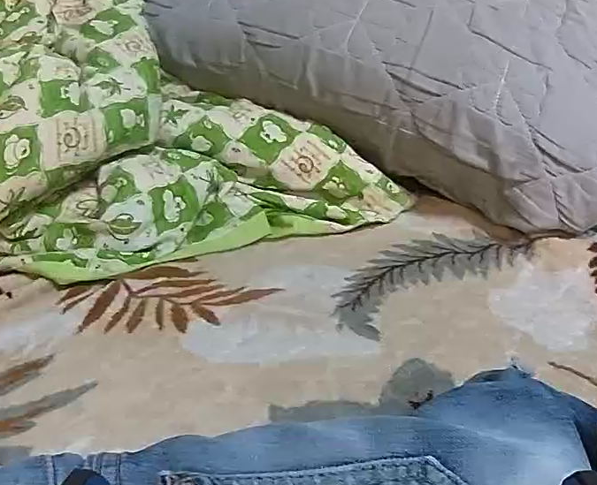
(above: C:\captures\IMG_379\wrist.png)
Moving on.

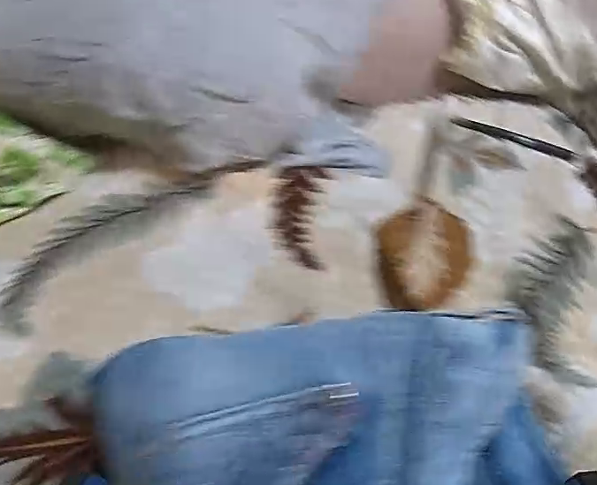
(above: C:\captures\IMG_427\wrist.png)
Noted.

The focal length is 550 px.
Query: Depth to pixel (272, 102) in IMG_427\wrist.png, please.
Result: 45.1 cm from the camera.
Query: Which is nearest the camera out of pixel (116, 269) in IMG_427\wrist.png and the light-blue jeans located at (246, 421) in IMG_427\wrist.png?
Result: The light-blue jeans located at (246, 421) in IMG_427\wrist.png is closer to the camera.
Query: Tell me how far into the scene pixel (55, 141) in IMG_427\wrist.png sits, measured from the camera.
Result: The depth is 45.9 cm.
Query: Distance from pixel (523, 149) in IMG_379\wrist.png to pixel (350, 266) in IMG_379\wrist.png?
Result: Just about 18.2 cm.
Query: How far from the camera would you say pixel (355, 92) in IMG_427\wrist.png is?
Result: I'd estimate 64.3 cm.
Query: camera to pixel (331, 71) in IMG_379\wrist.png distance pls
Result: About 45.2 cm.
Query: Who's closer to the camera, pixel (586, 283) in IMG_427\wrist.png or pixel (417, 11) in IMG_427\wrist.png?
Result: Pixel (586, 283) in IMG_427\wrist.png.
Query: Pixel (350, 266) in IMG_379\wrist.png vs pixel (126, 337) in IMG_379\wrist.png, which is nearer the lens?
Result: Going with pixel (126, 337) in IMG_379\wrist.png.
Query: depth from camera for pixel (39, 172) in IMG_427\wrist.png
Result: I'd say 44.3 cm.
